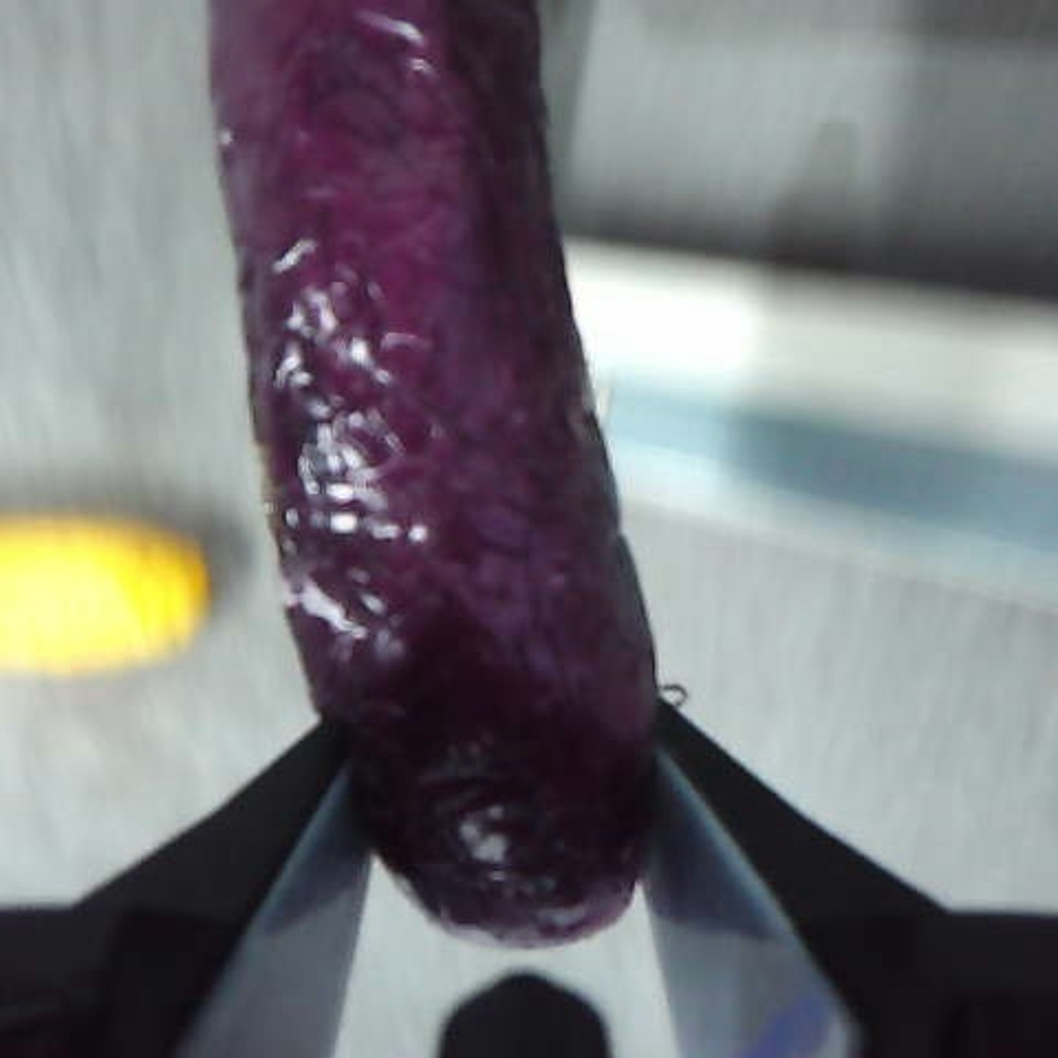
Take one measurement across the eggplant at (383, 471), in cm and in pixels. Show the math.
Actual size ≈ 3.4 cm
Edges: (267, 493), (599, 432)
Apparent size = √((599 − 267)² + (493 − 432)²) = 338 px
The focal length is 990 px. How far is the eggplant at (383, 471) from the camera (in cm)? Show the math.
Distance from the camera = focal length × actual size ÷ apparent size = 990 × 3.4 ÷ 338 = 10.0 cm
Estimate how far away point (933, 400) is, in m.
0.21
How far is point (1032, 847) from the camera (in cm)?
21.1
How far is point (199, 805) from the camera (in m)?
0.32
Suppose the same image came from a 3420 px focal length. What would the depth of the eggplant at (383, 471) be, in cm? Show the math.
Distance from the camera = focal length × actual size ÷ apparent size = 3420 × 3.4 ÷ 338 = 34.4 cm
